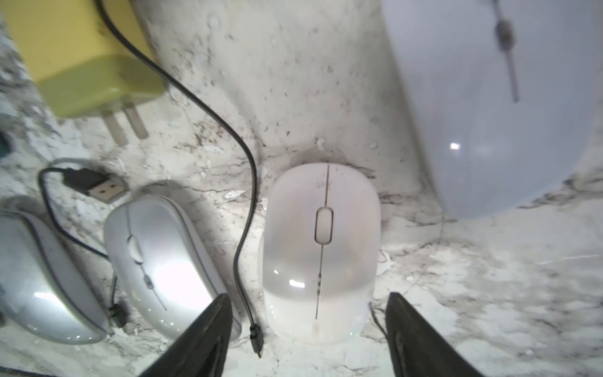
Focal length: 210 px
- the lavender mouse located at (489, 113) left or right of hand: right
- delta to the white mouse located at (321, 252) (gripper frame): right by 1 cm, up by 2 cm, forward by 1 cm
- Up/down to aim the fingers at the lavender mouse located at (489, 113) (camera frame): up
